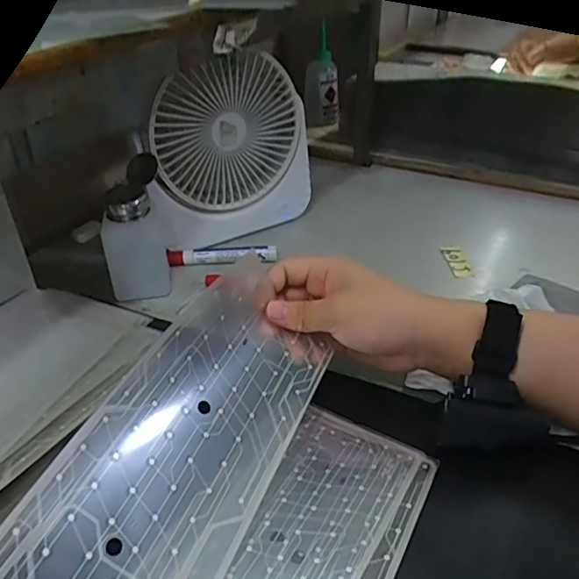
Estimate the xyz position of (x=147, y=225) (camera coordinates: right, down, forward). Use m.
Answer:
(-0.133, -0.060, 0.513)

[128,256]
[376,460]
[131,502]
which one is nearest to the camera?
[131,502]

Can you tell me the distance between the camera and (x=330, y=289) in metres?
0.40

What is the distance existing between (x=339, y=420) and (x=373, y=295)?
0.10m

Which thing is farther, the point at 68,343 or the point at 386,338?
the point at 68,343

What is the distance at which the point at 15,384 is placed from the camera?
389mm

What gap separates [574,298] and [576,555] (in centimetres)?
26.2

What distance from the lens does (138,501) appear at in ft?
0.99

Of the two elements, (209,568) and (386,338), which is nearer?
(209,568)

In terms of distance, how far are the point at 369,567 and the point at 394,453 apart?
0.268 ft

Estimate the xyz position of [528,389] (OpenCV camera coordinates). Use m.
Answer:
(0.157, 0.065, 0.361)

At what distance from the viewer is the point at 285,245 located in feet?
2.13

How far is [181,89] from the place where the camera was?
20.19 inches

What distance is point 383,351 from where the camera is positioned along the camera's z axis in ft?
1.27

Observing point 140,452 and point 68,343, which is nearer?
point 140,452

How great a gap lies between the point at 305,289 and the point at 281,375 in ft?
0.23

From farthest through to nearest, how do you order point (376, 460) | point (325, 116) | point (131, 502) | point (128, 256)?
point (325, 116) → point (128, 256) → point (376, 460) → point (131, 502)

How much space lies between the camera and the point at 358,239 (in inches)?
26.05

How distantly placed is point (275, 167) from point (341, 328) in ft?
0.93

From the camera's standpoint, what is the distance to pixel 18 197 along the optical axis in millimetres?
633

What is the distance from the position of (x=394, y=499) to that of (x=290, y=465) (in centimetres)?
7.1

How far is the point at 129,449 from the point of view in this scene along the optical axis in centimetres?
31.1

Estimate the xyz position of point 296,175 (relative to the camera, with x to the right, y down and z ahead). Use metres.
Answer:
(0.007, -0.129, 0.621)
